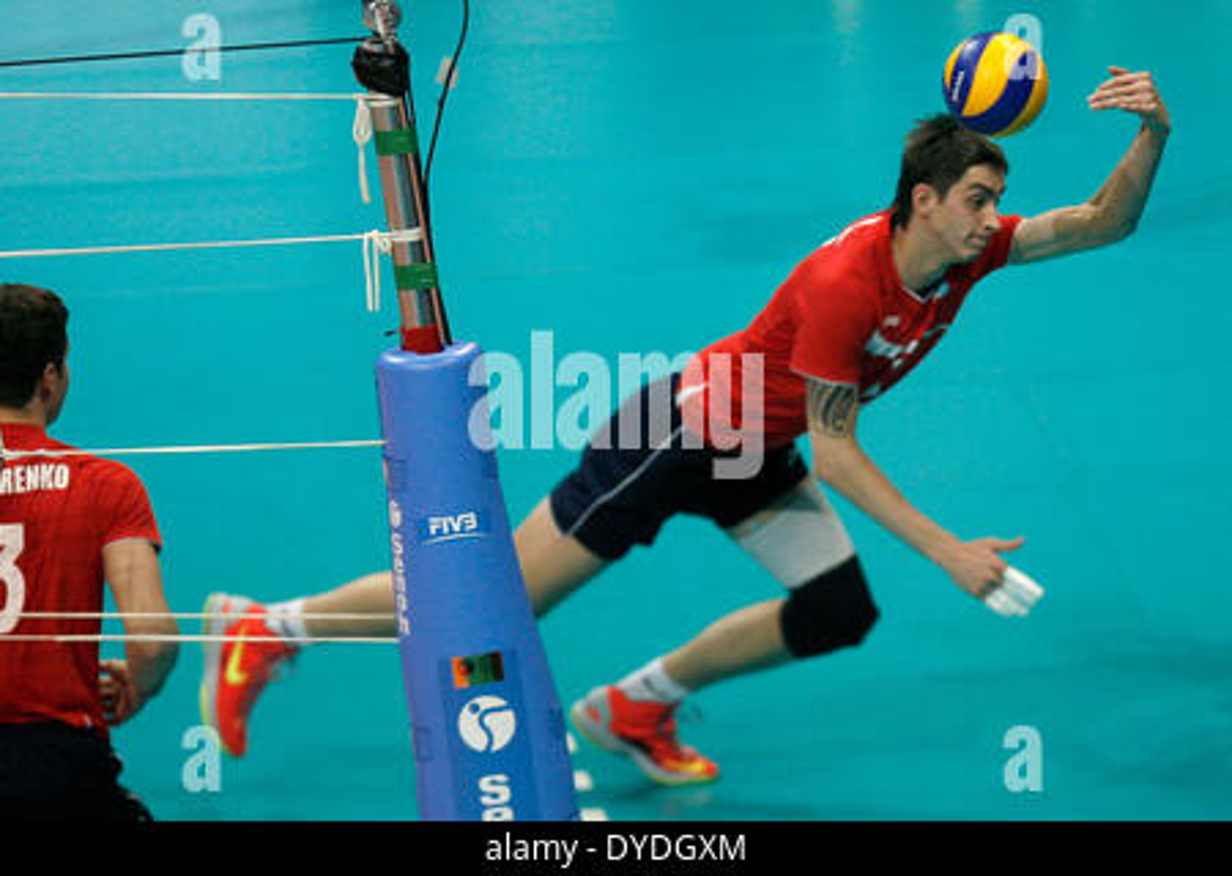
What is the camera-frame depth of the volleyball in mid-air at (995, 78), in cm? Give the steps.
Opposite edges: (941, 84), (1049, 84)
Actual size parallel to the image plane ≈ 27.4 cm
Apparent size = 1049 - 941 = 108 px
Focal length ≈ 3640 px
Distance from the camera = focal length · actual size / apparent size = 3640 · 27.4 / 108 = 923.5 cm
